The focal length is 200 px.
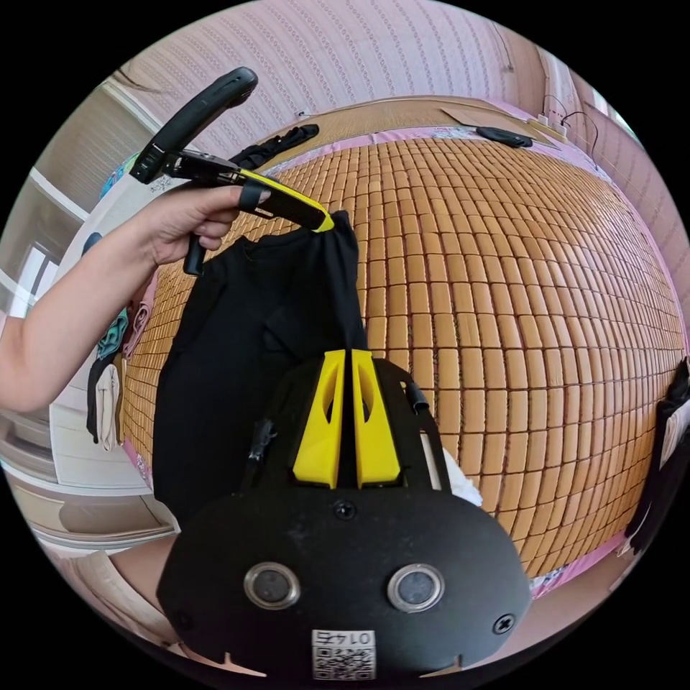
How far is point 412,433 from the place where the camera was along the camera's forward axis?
6.9 cm

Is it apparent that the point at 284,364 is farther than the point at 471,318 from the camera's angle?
Yes

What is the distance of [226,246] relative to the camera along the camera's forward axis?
41.9 cm

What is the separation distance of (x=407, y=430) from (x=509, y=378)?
0.173 m

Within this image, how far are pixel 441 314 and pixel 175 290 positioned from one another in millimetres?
687

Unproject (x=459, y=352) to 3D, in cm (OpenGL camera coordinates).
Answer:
(12.1, 0.0, -19.0)

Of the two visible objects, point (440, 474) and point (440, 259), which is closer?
point (440, 474)

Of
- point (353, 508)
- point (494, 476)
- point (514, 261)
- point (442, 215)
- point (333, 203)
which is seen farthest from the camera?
point (333, 203)

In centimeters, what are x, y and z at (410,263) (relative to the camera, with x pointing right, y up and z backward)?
(8.6, 11.5, -23.7)

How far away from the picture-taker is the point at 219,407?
268 mm

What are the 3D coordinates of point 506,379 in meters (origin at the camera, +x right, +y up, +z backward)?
(0.166, -0.028, -0.165)

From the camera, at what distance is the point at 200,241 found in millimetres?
162

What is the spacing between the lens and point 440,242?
0.233 meters

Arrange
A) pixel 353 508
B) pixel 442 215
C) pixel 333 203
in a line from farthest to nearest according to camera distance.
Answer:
pixel 333 203
pixel 442 215
pixel 353 508

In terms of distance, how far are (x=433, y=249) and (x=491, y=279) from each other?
3.36 inches

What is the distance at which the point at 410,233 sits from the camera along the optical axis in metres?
0.250

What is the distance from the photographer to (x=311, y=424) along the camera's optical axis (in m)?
0.073

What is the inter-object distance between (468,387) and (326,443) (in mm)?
170

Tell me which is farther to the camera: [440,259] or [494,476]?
[440,259]

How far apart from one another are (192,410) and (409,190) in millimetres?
545

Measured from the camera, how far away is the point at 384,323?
228 millimetres

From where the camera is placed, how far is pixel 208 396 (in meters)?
0.282

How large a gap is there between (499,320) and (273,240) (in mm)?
383
